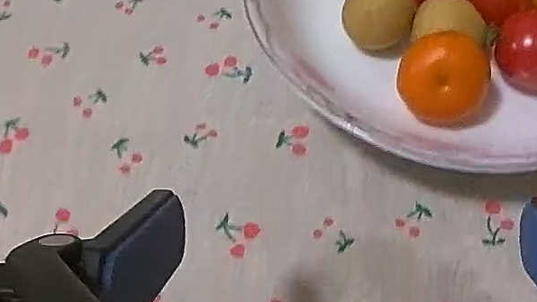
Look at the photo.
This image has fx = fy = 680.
Q1. Do you know how wide the orange at (441, 71) is? Roughly is fine.
A1. Somewhere near 3 centimetres.

Q2. Work out how far the tan fruit at (381, 2) is from the cloth at (55, 55). Roughly is fine.
A2. Just about 15 centimetres.

Q3. From the camera, how far is the cloth at (55, 55)? Roughly is fine.
A3. Roughly 28 centimetres.

Q4. Estimate depth: the orange at (441, 71). Roughly is fine.
A4. The depth is 24 centimetres.

